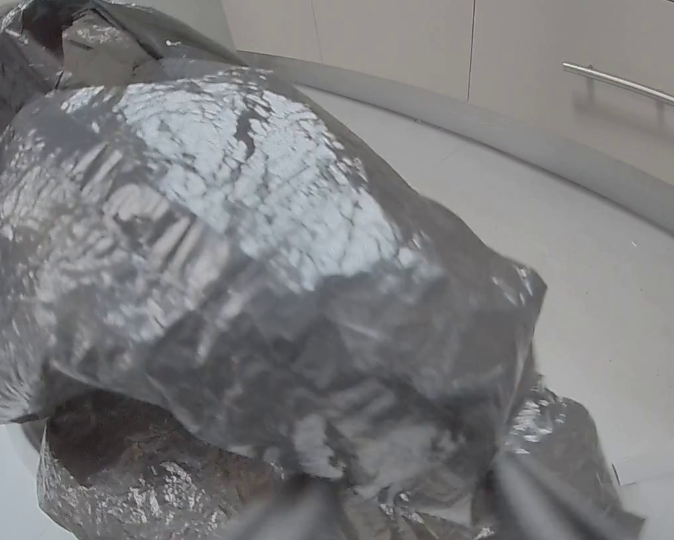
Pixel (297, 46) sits twenty-nine inches from the camera.
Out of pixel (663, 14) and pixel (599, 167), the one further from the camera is pixel (599, 167).
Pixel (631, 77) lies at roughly eleven inches from the camera.
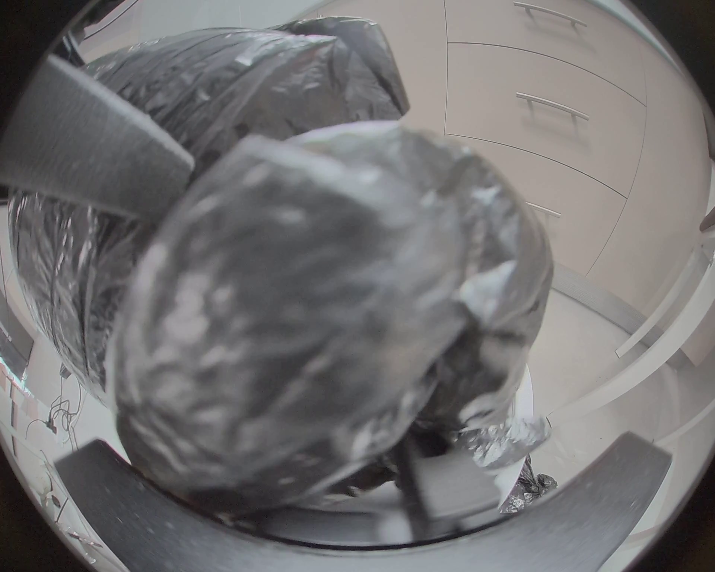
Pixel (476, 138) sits twelve inches from the camera.
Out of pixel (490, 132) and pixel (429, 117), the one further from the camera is pixel (429, 117).
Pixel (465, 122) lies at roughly twelve inches from the camera.
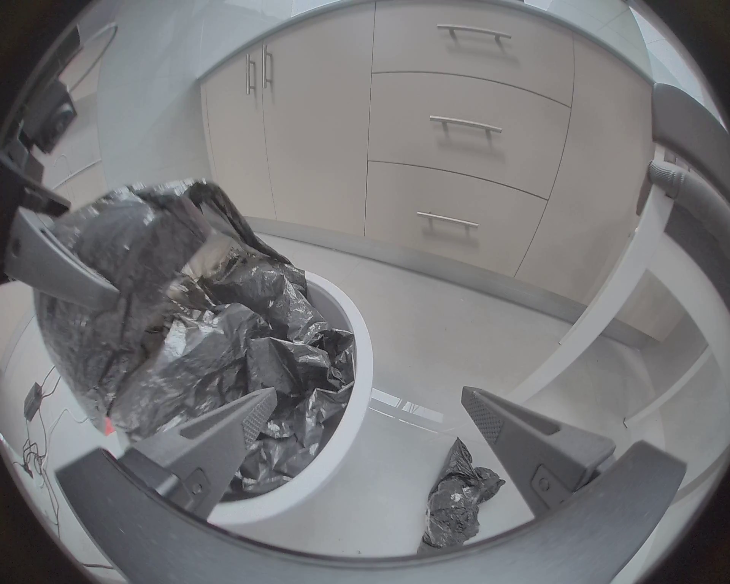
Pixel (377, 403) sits thirteen inches from the camera.
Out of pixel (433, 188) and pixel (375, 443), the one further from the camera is pixel (433, 188).
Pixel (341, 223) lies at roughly twenty-four inches from the camera.
